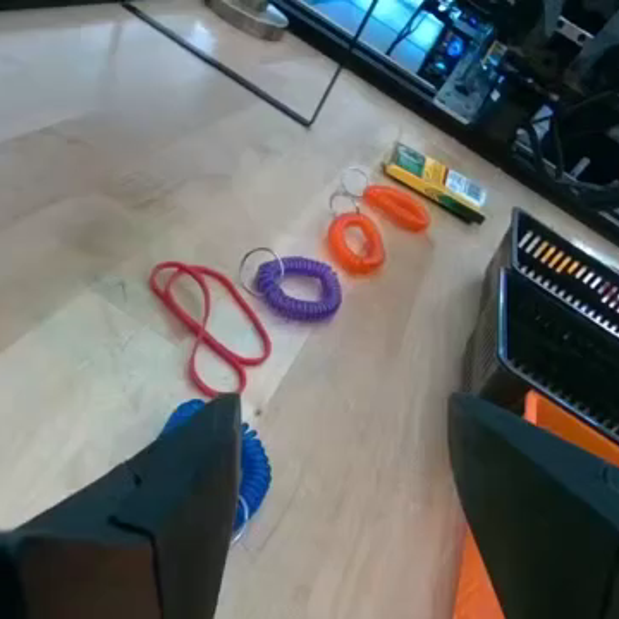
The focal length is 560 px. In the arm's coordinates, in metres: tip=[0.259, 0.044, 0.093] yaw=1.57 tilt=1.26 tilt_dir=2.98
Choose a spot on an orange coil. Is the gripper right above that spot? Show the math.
Orange coil: at (358, 263)
Going straight down, the gripper lands at: (174, 614)
Gap right in the picture ≈ 0.078 m
Gap up in the picture ≈ 0.215 m
Picture right, in the arm's axes = (cos(yaw), sin(yaw)) = (cos(1.57), sin(1.57)) = (0.001, 1.000)
Picture up, in the arm's axes = (-sin(yaw), cos(yaw)) = (-1.000, 0.001)
Move = gap right × picture right + gap up × picture up = 0.078 × (0.001, 1.000) + 0.215 × (-1.000, 0.001) = (-0.215, 0.078) m
Target = tip + move = (0.259, 0.044) + (-0.215, 0.078) = (0.044, 0.122) m
Length of the move = √((-0.215)² + 0.078²) = 0.229 m
Lined up (within 0.02 m)? 0.229 ≥ 0.02, so no
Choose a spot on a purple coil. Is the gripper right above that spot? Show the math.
Purple coil: at (300, 310)
Going straight down, the gripper lands at: (174, 614)
Gap right in the picture ≈ 0.039 m
Gap up in the picture ≈ 0.154 m
Picture right, in the arm's axes = (cos(yaw), sin(yaw)) = (cos(1.57), sin(1.57)) = (0.001, 1.000)
Picture up, in the arm's axes = (-sin(yaw), cos(yaw)) = (-1.000, 0.001)
Move = gap right × picture right + gap up × picture up = 0.039 × (0.001, 1.000) + 0.154 × (-1.000, 0.001) = (-0.154, 0.039) m
Target = tip + move = (0.259, 0.044) + (-0.154, 0.039) = (0.105, 0.083) m
Length of the move = √((-0.154)² + 0.039²) = 0.159 m
Lined up (within 0.02 m)? 0.159 ≥ 0.02, so no
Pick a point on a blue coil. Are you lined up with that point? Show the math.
Blue coil: at (255, 458)
Going straight down, the gripper lands at: (174, 614)
Gap right in the picture ≈ 0.020 m
Gap up in the picture ≈ 0.057 m
Picture right, in the arm's axes = (cos(yaw), sin(yaw)) = (cos(1.57), sin(1.57)) = (0.001, 1.000)
Picture up, in the arm's axes = (-sin(yaw), cos(yaw)) = (-1.000, 0.001)
Move = gap right × picture right + gap up × picture up = 0.020 × (0.001, 1.000) + 0.057 × (-1.000, 0.001) = (-0.057, 0.020) m
Target = tip + move = (0.259, 0.044) + (-0.057, 0.020) = (0.202, 0.064) m
Length of the move = √((-0.057)² + 0.020²) = 0.060 m
Lined up (within 0.02 m)? 0.060 ≥ 0.02, so no
